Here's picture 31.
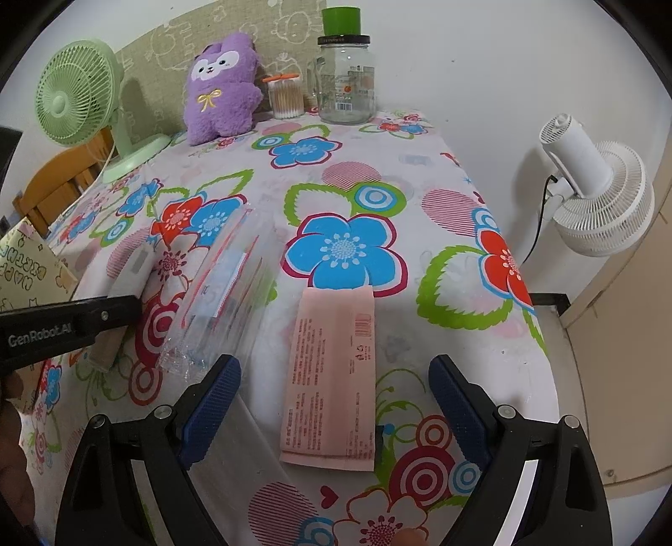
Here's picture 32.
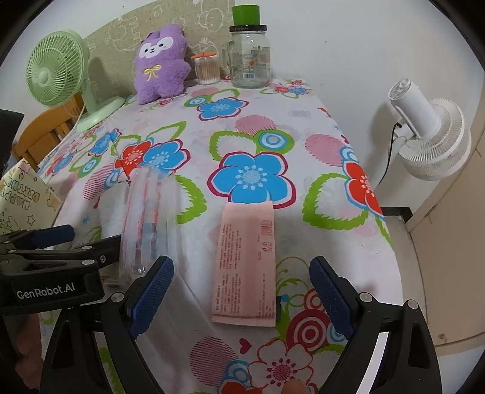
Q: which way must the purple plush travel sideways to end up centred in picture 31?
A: Right.
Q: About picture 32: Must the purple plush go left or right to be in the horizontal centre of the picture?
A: Right.
